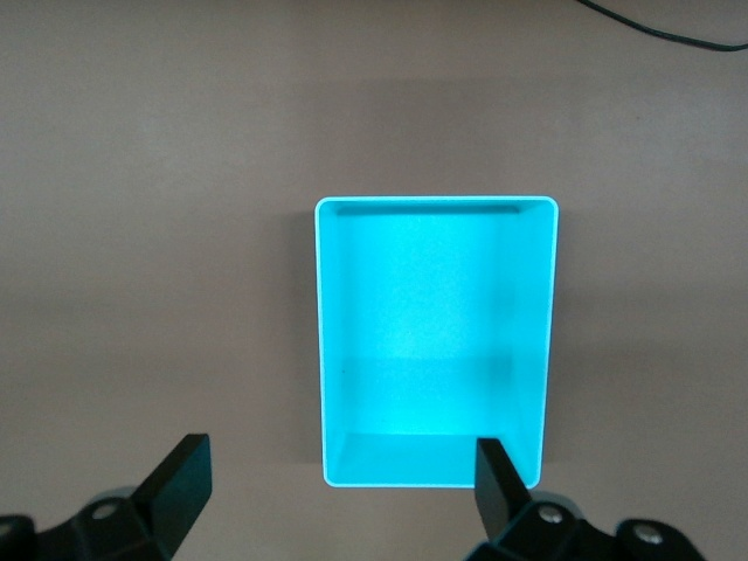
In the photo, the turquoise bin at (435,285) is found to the right of the gripper.
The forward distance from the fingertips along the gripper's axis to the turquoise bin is 397 millimetres.
